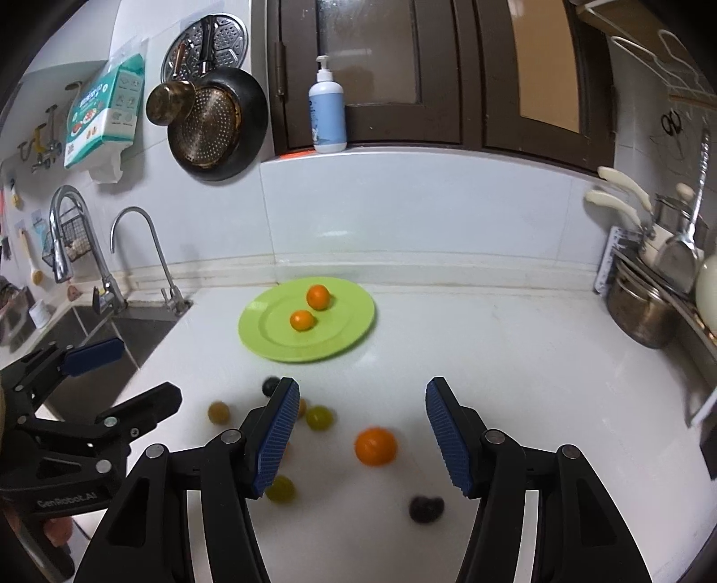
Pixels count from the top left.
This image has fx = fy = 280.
**Question:** Can you tell how far the surface at (568, 153) is from the camera? (in metres)
**Answer:** Roughly 0.386 metres

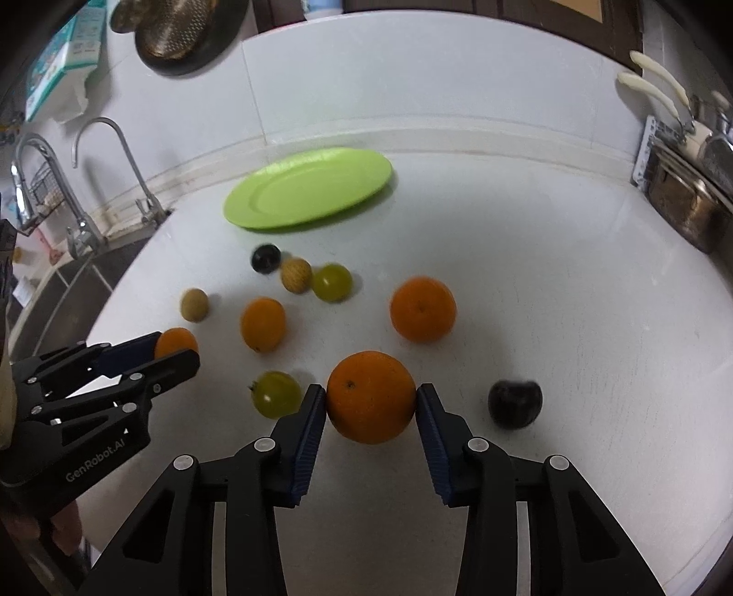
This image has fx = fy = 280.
**Question:** Can you tell how far the surface at (365, 345) is from the camera? (in metres)
**Answer:** Roughly 0.182 metres

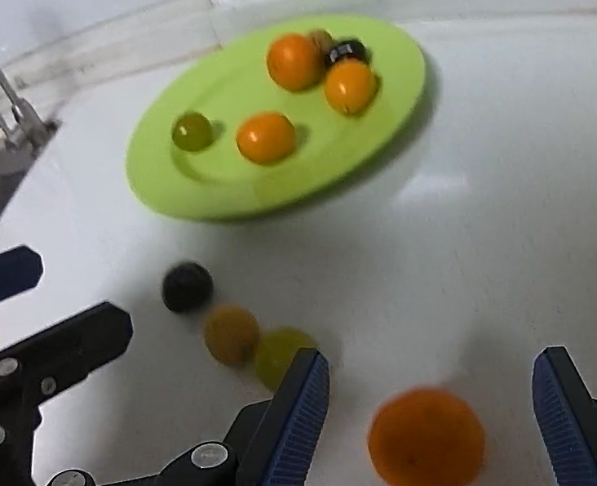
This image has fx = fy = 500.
**Question:** Can you tell how far the surface at (431, 63) is from the camera? (in metres)
**Answer:** Roughly 0.335 metres

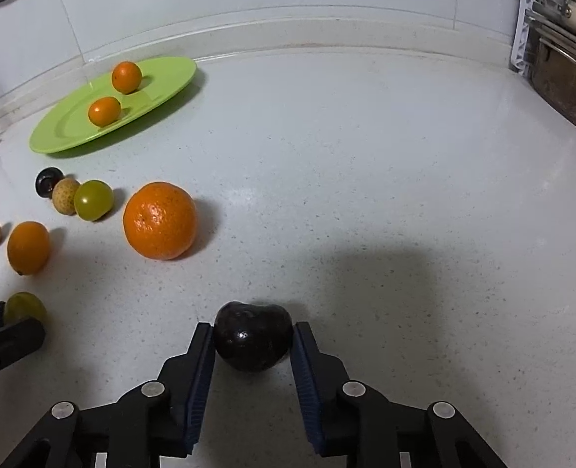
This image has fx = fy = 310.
**Question:** Can you tell how far the surface at (341, 332) is from the camera? (in metres)
**Answer:** Roughly 0.129 metres

